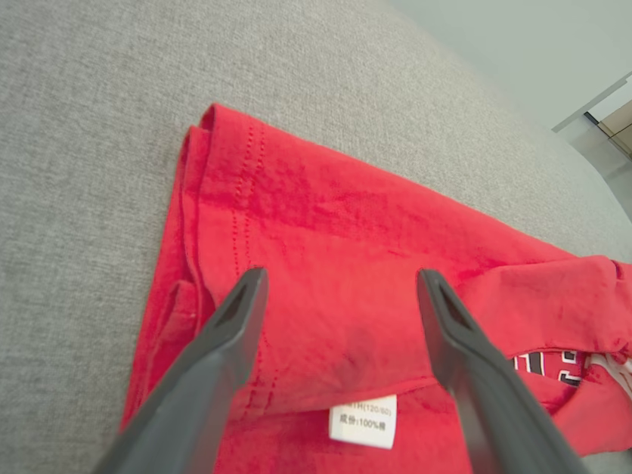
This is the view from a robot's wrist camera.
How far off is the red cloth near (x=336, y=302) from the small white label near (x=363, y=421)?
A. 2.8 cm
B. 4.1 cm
B.
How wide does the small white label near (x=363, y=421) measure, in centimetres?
1.4 cm
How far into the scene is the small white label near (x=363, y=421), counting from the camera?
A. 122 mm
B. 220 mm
A.
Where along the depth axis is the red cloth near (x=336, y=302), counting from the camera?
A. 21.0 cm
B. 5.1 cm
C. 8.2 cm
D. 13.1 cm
D.
